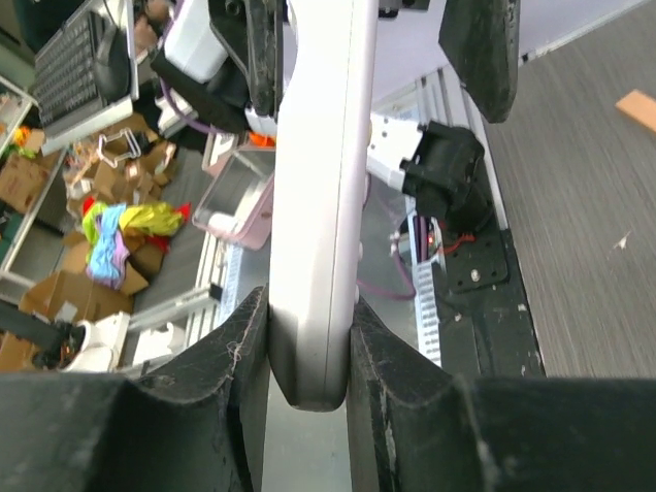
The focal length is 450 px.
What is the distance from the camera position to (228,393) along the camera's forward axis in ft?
0.222

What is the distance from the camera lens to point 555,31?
0.647 m

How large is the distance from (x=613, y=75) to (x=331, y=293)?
1.962 feet

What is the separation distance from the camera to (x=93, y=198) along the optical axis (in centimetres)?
311.7

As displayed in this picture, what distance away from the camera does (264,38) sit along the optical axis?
0.135m

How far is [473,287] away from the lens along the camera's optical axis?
0.515 m

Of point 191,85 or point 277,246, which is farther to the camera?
point 191,85

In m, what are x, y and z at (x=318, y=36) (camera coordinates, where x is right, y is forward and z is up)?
(-0.002, 0.101, 0.048)

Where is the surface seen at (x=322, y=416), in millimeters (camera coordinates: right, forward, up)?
(-7, 563, -215)

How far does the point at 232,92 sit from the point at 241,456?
46.7 cm

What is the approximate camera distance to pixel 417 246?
0.598 metres

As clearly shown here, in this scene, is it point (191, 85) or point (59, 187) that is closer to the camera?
point (191, 85)

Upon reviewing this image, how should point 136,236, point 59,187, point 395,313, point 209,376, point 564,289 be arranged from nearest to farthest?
point 209,376 → point 564,289 → point 395,313 → point 136,236 → point 59,187

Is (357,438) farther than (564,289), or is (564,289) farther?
(564,289)

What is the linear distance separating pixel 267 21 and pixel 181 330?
0.777m

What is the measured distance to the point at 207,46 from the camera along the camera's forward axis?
1.345 feet

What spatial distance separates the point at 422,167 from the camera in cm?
46.2

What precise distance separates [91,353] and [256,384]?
2.937 ft

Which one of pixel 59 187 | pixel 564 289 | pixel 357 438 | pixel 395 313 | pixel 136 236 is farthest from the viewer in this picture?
pixel 59 187

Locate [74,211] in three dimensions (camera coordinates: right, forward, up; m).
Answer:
(-1.892, 3.272, 0.255)

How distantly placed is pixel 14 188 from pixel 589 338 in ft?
12.775

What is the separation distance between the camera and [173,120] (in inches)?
51.03

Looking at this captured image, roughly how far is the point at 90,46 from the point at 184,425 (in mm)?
748
